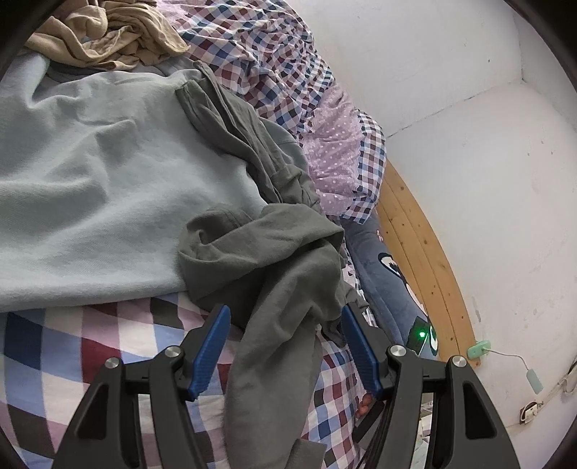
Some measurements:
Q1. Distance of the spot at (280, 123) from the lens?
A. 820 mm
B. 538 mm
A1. B

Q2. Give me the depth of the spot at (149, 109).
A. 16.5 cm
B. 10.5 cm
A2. A

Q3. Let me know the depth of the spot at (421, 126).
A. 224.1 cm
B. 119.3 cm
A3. B

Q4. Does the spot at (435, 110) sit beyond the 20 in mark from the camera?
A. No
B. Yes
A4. B

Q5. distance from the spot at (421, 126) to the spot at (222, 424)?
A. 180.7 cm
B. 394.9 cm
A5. A

